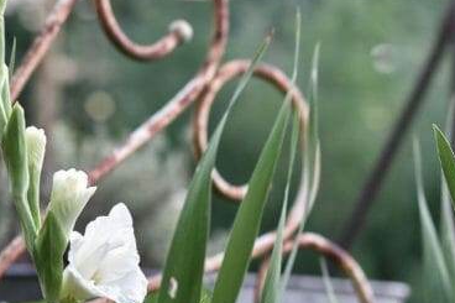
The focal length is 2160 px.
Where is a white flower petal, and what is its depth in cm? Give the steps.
Location: (106, 260)
Opposite edges: (104, 215), (109, 299)
Apparent size = √((109 − 104)² + (299 − 215)²) = 84 px
True size ≈ 6.3 cm
Distance = focal length × true size ÷ apparent size = 2160 × 6.3 ÷ 84 = 162.0 cm
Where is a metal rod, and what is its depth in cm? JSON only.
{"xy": [433, 64], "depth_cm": 353.2}
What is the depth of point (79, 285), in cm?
159.0
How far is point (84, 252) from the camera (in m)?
1.610
